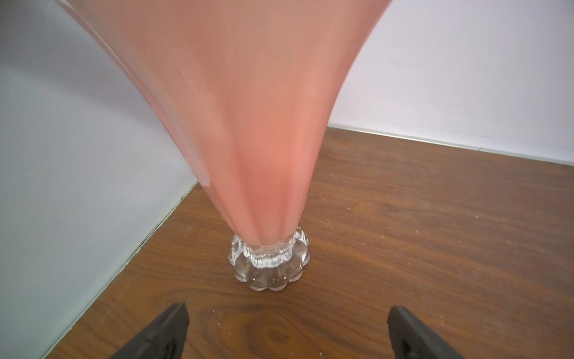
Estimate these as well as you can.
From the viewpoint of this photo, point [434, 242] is 21 cm away.
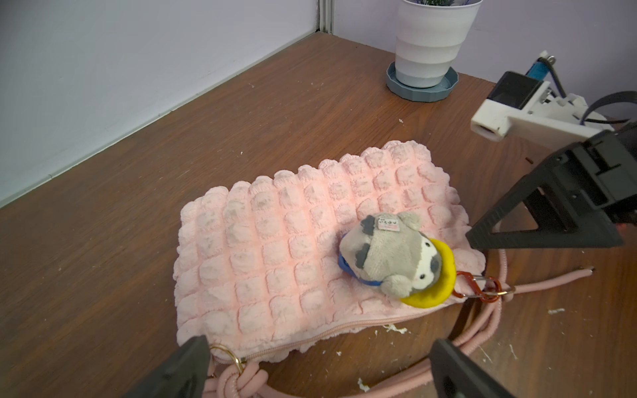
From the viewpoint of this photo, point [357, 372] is 19 cm away.
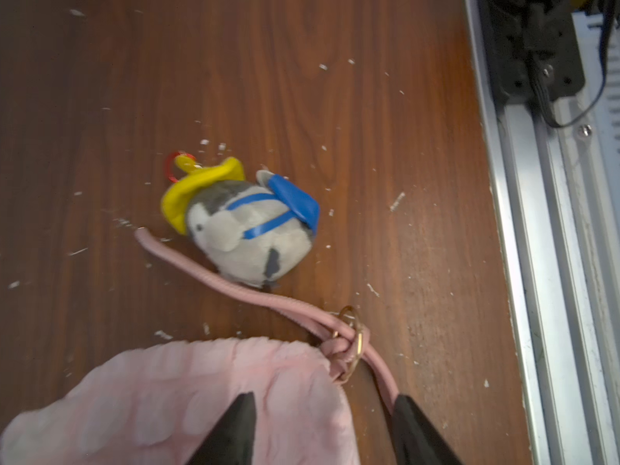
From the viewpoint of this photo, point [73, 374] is 18 cm away.
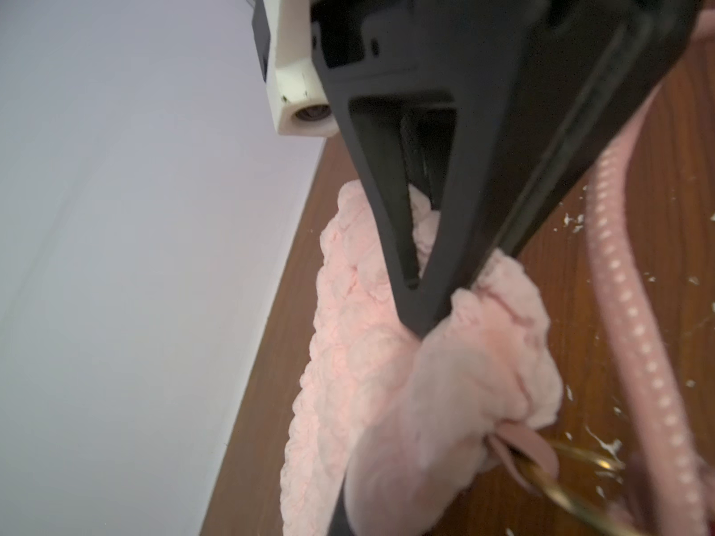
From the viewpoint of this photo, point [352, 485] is 6 cm away.
